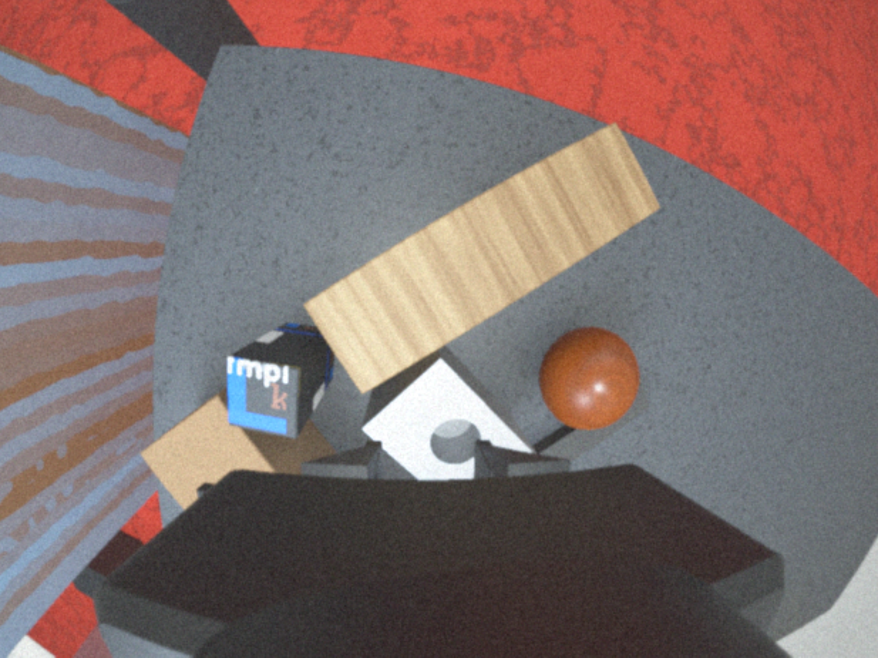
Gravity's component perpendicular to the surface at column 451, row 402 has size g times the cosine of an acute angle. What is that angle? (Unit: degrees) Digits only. 0
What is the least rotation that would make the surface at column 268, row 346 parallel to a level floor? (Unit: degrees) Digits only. 90
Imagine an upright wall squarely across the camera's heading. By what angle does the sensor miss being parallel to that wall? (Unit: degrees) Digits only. 79
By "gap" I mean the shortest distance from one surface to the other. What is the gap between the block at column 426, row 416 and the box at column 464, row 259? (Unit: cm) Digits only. 0.7
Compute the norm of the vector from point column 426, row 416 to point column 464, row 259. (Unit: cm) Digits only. 8.2
